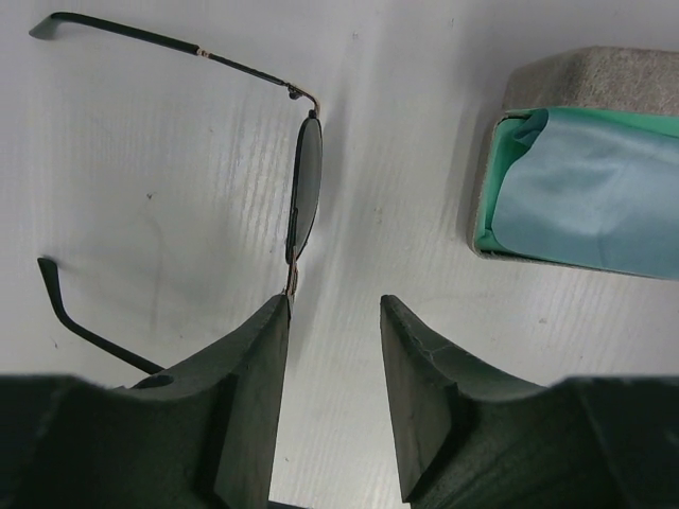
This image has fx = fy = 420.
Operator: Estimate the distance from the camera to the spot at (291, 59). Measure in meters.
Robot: The camera sees the spot at (291, 59) at a depth of 0.193 m.
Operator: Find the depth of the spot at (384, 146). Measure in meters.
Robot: Seen from the camera, the spot at (384, 146) lies at a depth of 0.201 m.
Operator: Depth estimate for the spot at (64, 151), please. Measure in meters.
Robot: Relative to the camera, the spot at (64, 151) sits at a depth of 0.208 m.
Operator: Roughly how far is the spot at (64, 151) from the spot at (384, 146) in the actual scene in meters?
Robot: A straight line from the spot at (64, 151) to the spot at (384, 146) would be 0.162 m long.
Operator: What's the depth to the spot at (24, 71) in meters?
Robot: The range from the camera to the spot at (24, 71) is 0.199 m.
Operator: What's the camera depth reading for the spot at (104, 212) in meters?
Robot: From the viewpoint of this photo, the spot at (104, 212) is 0.215 m away.
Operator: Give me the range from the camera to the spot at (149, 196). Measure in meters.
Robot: The z-distance from the camera to the spot at (149, 196) is 0.212 m.
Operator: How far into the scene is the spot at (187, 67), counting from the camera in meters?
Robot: The camera depth at the spot at (187, 67) is 0.196 m.
